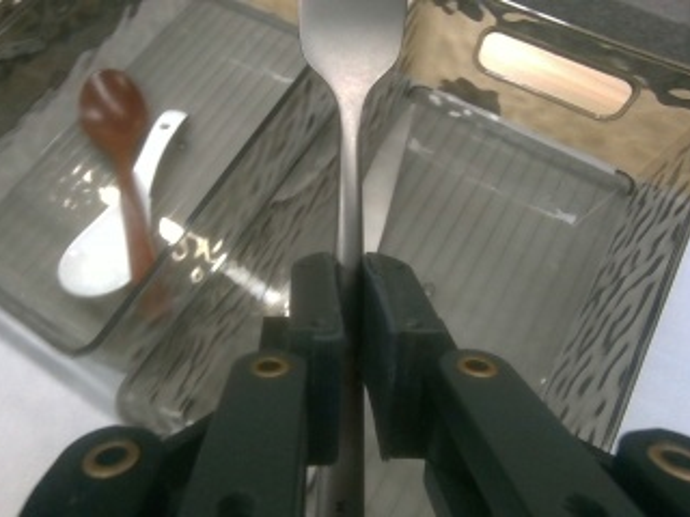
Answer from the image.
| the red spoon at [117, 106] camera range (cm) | 27.6 |
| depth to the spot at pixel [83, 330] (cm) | 24.1 |
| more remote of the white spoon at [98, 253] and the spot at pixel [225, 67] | spot at pixel [225, 67] |
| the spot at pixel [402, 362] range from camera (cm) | 7.0 |
